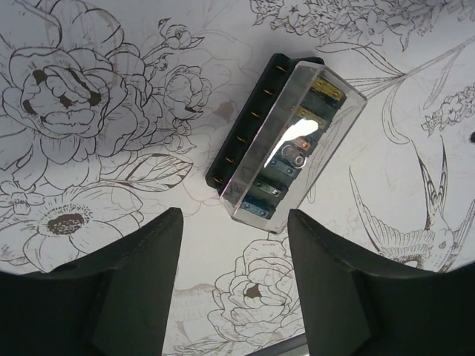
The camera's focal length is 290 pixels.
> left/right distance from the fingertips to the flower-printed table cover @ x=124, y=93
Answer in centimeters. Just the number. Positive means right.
-6.0
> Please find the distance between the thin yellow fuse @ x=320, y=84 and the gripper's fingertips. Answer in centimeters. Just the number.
8.6
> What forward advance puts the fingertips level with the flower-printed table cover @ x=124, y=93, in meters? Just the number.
0.065
